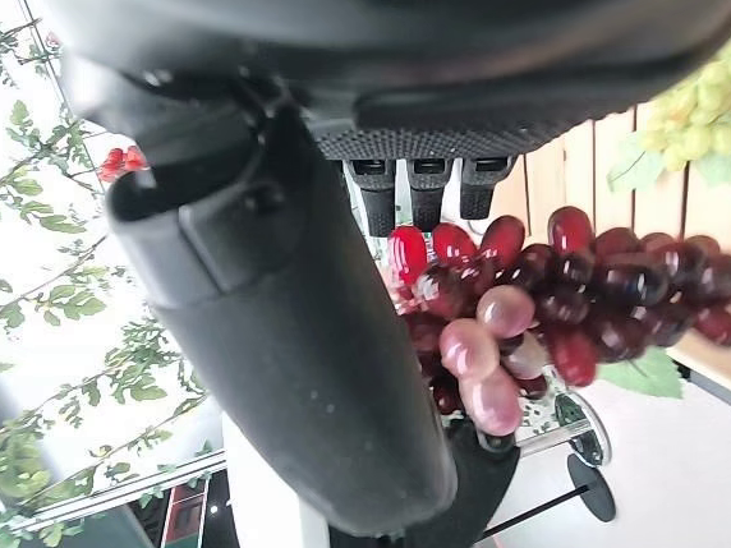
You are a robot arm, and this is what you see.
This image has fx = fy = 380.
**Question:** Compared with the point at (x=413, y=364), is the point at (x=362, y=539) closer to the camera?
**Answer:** no

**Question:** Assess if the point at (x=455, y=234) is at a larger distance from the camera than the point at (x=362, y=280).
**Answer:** yes

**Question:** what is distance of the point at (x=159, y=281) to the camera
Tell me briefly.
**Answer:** About 58 millimeters from the camera.

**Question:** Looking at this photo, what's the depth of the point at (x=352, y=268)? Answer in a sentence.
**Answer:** I'd say 68 millimeters.

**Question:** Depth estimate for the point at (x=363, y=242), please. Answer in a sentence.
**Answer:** I'd say 73 millimeters.

